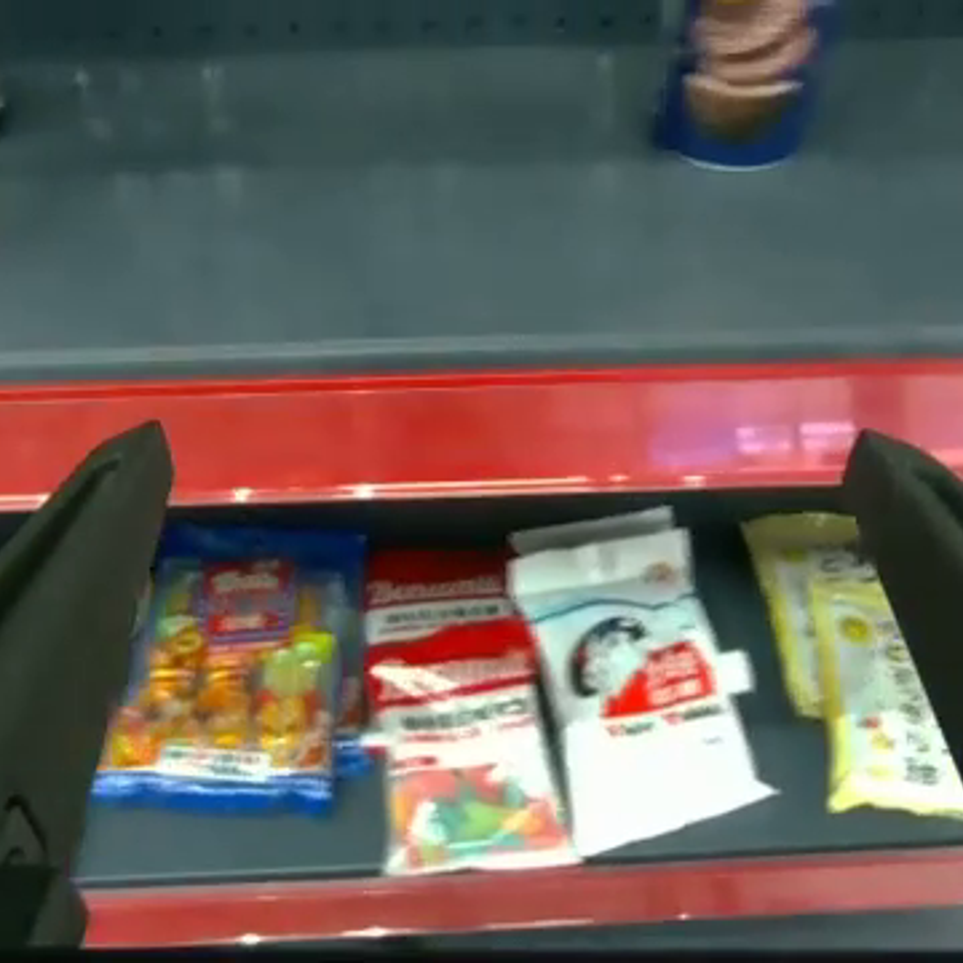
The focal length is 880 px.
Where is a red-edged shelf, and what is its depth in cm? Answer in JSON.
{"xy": [397, 429], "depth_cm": 28.1}
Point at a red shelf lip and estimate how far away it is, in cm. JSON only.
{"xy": [718, 429], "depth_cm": 28.1}
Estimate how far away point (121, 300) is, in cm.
30.6
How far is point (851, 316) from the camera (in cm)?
28.8
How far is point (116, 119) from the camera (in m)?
0.428
